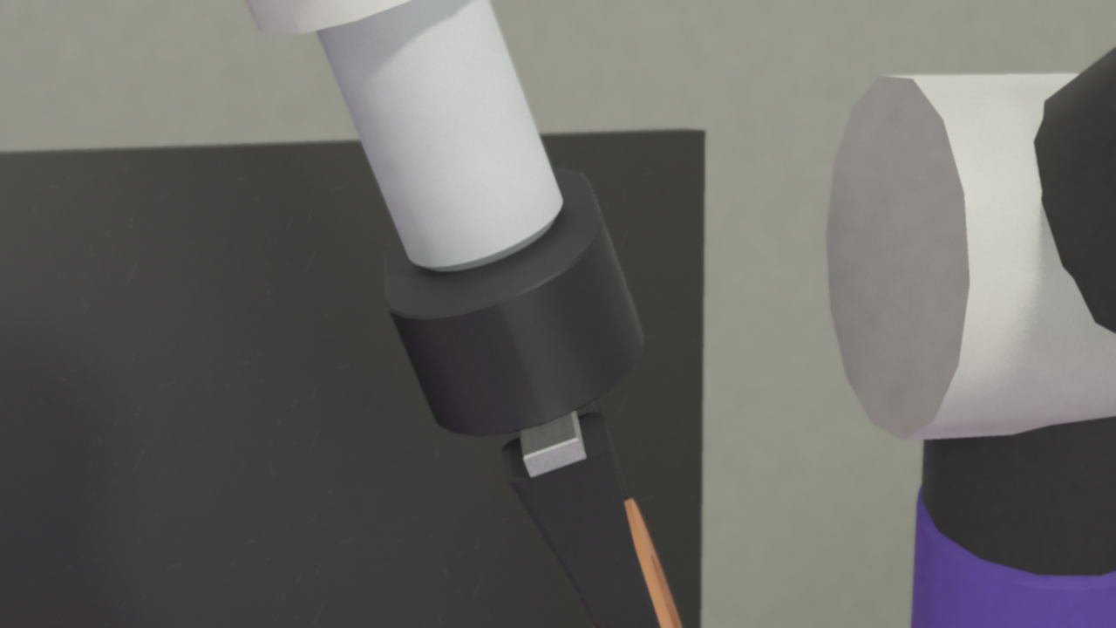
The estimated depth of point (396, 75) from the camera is 447 millimeters.
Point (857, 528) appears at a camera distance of 3573 millimeters.
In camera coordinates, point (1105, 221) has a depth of 383 millimeters.
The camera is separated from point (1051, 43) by 3576 millimeters.
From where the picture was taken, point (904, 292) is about 428 millimeters away.
